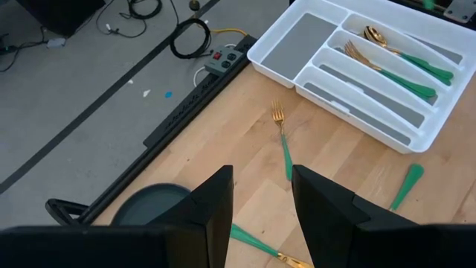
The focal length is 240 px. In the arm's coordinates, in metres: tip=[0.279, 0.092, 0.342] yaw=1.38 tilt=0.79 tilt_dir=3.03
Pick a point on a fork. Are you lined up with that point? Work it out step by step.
Fork: pixel (282, 141)
Going straight down, the gripper lands at: (263, 231)
Gap right in the image ≈ 0.046 m
Gap up in the image ≈ 0.167 m
Image right, in the arm's axes = (cos(yaw), sin(yaw)) = (cos(1.38), sin(1.38)) = (0.190, 0.982)
Image up, in the arm's axes = (-sin(yaw), cos(yaw)) = (-0.982, 0.190)
Move = gap right * image right + gap up * image up = 0.046 * (0.190, 0.982) + 0.167 * (-0.982, 0.190) = (-0.155, 0.077) m
Goal = tip + move = (0.279, 0.092) + (-0.155, 0.077) = (0.124, 0.169) m
Distance to move = sqrt((-0.155)^2 + 0.077^2) = 0.173 m
Lined up (within 0.02 m)? 0.173 >= 0.02, so no
